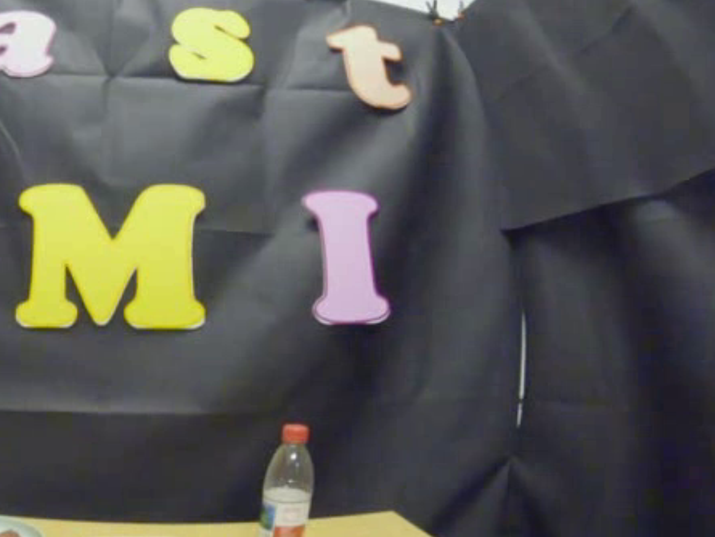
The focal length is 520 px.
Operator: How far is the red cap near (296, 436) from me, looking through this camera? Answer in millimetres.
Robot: 589 millimetres
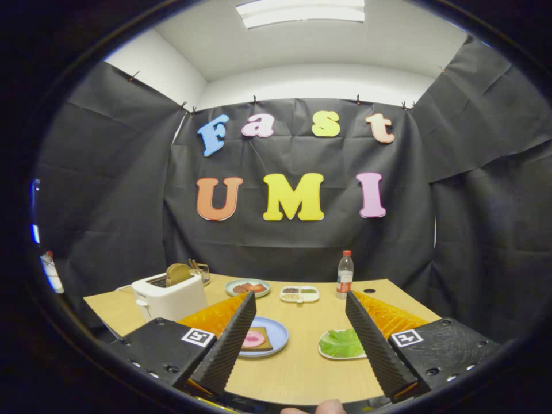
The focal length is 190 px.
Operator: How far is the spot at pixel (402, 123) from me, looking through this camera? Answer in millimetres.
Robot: 939 millimetres
